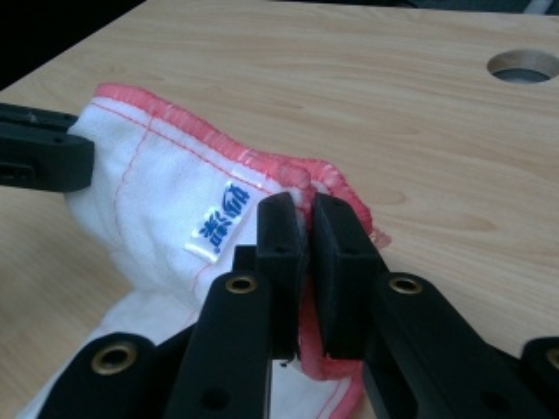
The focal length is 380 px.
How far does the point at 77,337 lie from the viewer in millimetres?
216

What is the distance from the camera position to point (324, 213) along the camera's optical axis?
0.090 meters

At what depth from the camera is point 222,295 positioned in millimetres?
67

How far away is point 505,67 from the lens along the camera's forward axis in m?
0.320

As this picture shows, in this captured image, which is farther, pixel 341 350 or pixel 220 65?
pixel 220 65

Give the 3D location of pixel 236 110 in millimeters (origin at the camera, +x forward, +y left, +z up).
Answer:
(339, 39, 88)

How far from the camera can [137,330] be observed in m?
0.211

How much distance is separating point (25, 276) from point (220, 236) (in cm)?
21.9

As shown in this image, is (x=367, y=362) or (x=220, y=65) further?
(x=220, y=65)

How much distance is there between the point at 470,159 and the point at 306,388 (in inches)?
6.95

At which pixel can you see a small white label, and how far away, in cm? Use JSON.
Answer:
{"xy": [217, 226], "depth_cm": 11.7}

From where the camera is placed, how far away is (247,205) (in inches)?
4.27

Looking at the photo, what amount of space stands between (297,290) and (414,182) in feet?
0.627

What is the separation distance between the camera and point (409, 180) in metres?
0.247

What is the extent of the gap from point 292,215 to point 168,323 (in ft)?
0.495

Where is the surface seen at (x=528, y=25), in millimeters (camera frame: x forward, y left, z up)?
(336, -215, 160)

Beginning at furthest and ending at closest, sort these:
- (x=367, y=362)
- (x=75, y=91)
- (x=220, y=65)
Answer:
(x=75, y=91)
(x=220, y=65)
(x=367, y=362)

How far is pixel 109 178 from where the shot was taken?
141 millimetres
